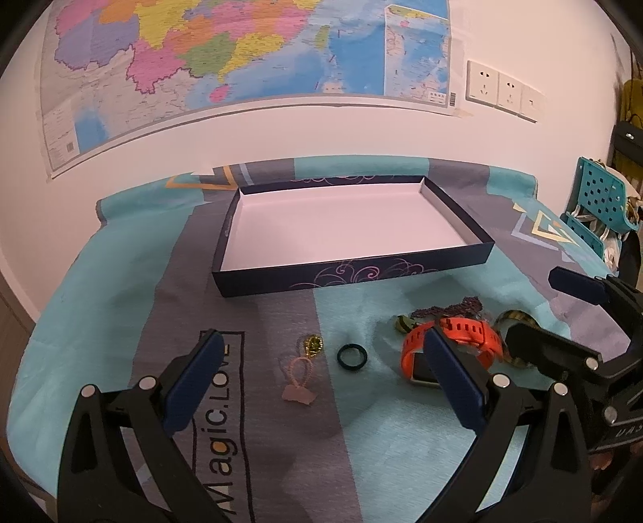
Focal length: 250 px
Give me the range from the camera to point 355,328.
1. 22 mm
2. 45 mm
3. 93 mm
4. 192 mm
Answer: 4
Find the distance between point 404,122 and the camera.
1. 379 mm
2. 829 mm
Answer: 1
What's the depth of point 307,438 in this frame?
1. 58 mm
2. 27 mm
3. 267 mm
4. 125 mm
Answer: 4
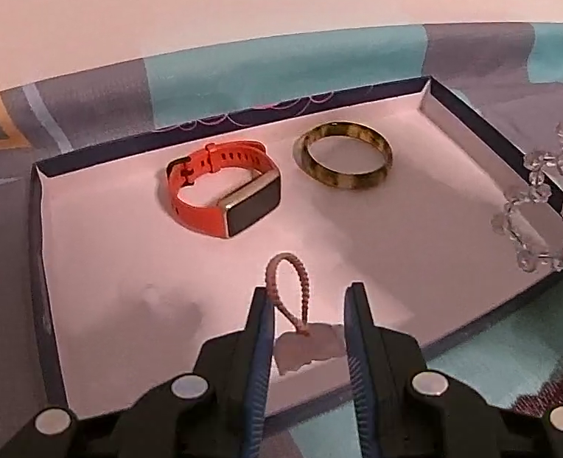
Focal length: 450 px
Give me the range from the camera to point 287,398.
1. 189 mm
2. 624 mm
3. 104 mm
4. 344 mm
Answer: 1
Find the distance between point 339,313 and the camera.
1. 97 mm
2. 333 mm
3. 220 mm
4. 146 mm
Answer: 3
What's the depth of point 493,262 in this frame?
1. 244 mm
2. 137 mm
3. 435 mm
4. 775 mm
Answer: 1
